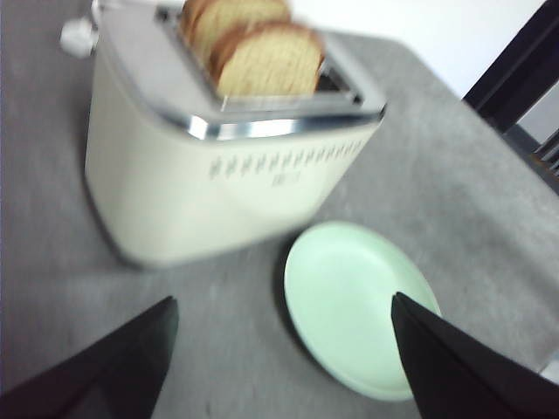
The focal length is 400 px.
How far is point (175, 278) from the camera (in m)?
0.392
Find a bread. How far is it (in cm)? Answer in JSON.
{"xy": [268, 58], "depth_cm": 31.0}
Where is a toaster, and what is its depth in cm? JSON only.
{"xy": [196, 174], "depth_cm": 28.8}
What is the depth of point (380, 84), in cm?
91.7
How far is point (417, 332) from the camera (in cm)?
10.0
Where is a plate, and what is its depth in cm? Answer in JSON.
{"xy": [346, 271], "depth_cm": 49.3}
